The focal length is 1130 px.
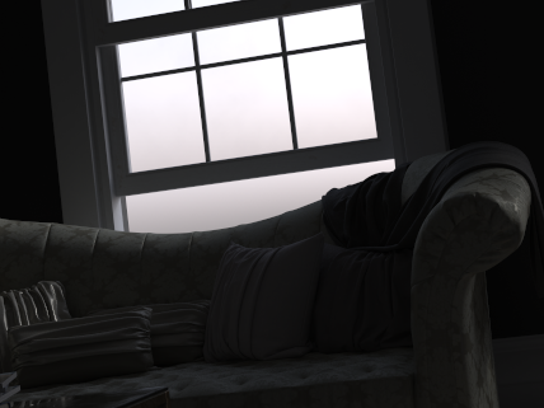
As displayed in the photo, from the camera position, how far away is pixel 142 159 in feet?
17.8

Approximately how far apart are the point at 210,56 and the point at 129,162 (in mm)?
634

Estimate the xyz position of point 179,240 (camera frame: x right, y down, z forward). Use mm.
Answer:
(-380, 151, 4788)

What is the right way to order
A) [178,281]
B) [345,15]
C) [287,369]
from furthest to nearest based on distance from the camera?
1. [345,15]
2. [178,281]
3. [287,369]

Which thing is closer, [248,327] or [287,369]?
[287,369]

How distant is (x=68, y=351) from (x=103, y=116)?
4.94 feet

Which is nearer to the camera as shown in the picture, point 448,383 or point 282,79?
point 448,383

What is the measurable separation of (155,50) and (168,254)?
117 centimetres

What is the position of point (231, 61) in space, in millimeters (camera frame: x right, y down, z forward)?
(-186, -668, 5299)

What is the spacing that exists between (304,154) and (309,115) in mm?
186

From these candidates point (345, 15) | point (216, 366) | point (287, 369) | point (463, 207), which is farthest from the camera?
point (345, 15)

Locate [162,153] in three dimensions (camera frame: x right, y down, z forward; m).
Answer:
(-0.52, -0.24, 5.41)

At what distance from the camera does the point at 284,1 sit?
5144mm

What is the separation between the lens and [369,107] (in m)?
5.11

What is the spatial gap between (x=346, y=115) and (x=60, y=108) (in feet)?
4.49

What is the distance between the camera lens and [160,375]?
161 inches

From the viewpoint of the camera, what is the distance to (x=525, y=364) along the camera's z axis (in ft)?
16.1

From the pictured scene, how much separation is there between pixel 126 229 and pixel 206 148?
2.50 ft

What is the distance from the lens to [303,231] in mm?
4524

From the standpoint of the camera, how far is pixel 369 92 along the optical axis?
5.11 meters

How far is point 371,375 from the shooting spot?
3470mm

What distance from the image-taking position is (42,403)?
2.63 m

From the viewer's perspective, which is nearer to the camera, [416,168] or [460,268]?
[460,268]
